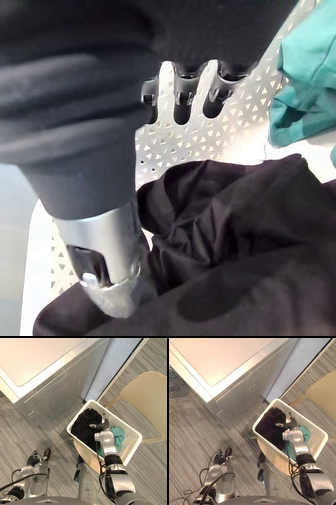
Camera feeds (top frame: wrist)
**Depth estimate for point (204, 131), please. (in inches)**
Approx. 11.2 inches

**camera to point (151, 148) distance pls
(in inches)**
Approx. 10.6 inches

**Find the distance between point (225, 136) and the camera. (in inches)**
Approx. 11.8 inches

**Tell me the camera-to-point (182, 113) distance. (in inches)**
Approx. 6.5 inches

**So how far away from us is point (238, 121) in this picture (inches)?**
Approx. 11.6 inches

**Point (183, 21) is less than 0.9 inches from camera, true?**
No

